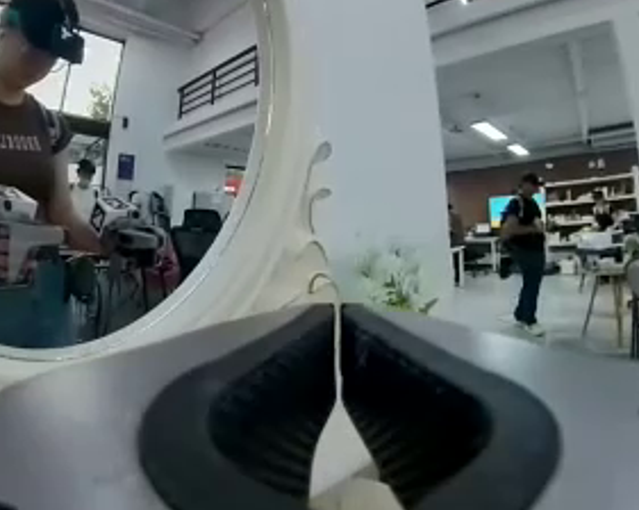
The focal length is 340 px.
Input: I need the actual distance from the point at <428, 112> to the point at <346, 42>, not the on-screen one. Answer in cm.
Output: 42.8 cm
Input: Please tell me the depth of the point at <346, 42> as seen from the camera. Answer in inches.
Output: 19.7 in
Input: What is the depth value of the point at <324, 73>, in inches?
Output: 17.9 in
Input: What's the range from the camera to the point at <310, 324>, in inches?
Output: 4.2 in
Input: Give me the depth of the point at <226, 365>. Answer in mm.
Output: 80 mm
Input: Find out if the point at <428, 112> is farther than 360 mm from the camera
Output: Yep
